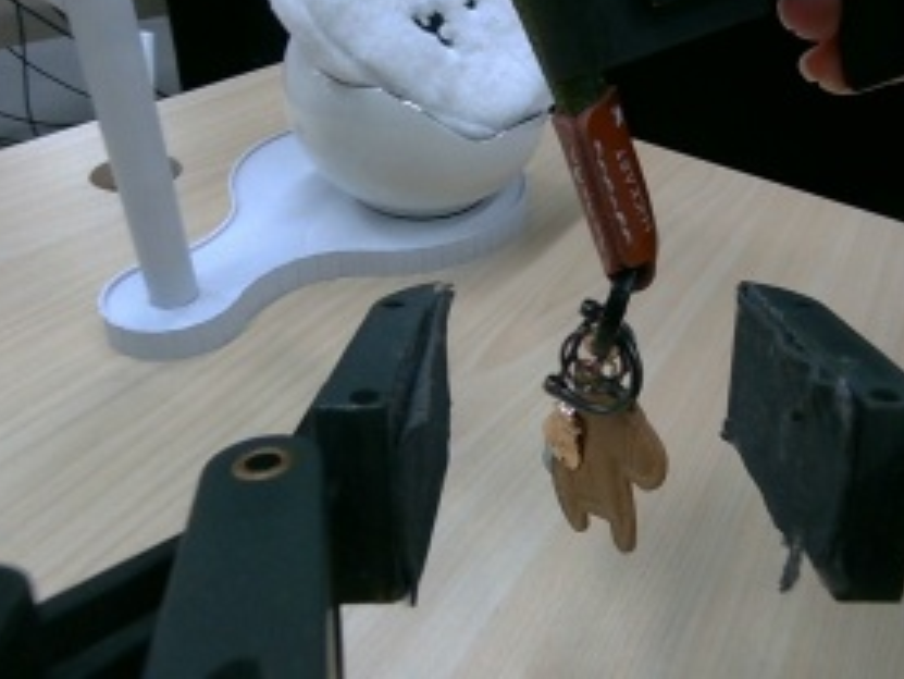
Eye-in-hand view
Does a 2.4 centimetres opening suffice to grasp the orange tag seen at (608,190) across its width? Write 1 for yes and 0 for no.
1

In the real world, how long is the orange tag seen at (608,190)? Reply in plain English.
I'd put the orange tag seen at (608,190) at 3.7 centimetres.

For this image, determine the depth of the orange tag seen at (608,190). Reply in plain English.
13.5 centimetres.

